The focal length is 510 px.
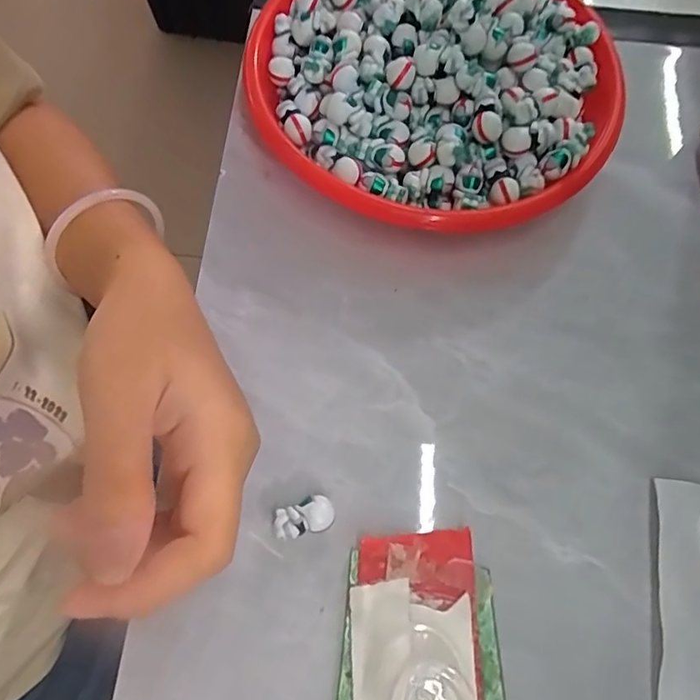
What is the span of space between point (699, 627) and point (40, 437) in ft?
1.06

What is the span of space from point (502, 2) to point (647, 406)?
0.711 ft

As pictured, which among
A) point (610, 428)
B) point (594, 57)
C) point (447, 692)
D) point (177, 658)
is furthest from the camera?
point (594, 57)

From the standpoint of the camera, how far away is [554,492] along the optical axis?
8.84 inches

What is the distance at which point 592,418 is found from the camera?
0.23 meters

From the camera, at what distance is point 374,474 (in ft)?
0.73

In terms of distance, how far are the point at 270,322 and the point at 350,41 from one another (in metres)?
0.15

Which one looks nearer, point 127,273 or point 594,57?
point 127,273

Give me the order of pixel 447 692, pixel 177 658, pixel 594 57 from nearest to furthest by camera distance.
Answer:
pixel 447 692 → pixel 177 658 → pixel 594 57

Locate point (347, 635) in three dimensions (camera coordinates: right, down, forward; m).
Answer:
(-0.001, 0.111, 0.202)

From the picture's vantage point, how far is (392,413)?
9.23 inches

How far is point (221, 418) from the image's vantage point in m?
0.17

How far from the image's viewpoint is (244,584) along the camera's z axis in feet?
0.69

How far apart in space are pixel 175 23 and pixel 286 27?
1.28m

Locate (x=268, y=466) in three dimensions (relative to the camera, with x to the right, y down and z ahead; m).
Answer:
(-0.036, 0.051, 0.225)

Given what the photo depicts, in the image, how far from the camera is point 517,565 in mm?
214

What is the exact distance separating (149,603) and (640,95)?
347 millimetres

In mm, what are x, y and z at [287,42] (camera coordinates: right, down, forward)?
(-33, -167, 272)

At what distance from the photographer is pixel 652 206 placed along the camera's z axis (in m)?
0.28

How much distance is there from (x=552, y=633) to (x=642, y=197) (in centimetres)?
22.6

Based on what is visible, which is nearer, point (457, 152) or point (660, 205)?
point (457, 152)

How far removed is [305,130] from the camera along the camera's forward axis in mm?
253

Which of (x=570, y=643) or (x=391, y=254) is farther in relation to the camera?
(x=391, y=254)
